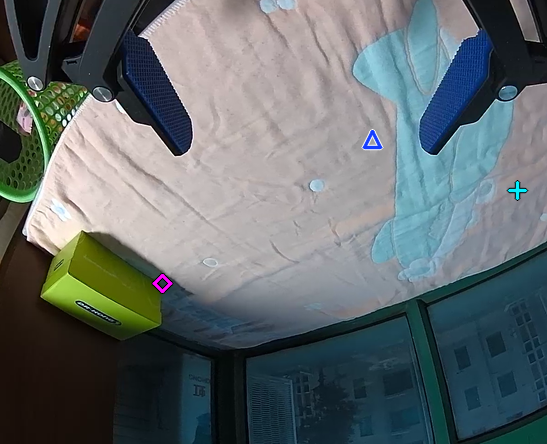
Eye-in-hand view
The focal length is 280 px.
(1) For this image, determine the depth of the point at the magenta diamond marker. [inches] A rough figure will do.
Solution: 21 in.
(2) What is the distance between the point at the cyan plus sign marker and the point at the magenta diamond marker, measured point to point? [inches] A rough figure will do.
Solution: 27 in.
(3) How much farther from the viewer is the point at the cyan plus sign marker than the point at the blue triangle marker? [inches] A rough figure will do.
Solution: 2 in.
